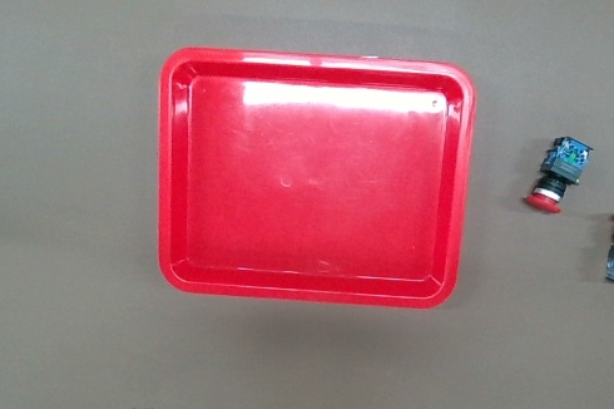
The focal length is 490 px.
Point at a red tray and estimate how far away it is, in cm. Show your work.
Pixel: (315, 169)
Edge pixels: (159, 167), (465, 187)
Size in pixels = sqrt((465 - 159)**2 + (187 - 167)**2) = 307 px
Actual size ~ 32.8 cm
Depth = focal length * actual size / size in pixels = 490 * 32.8 / 307 = 52.4 cm
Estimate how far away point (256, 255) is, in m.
0.566
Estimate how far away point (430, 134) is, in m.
0.536
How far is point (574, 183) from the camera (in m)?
0.543
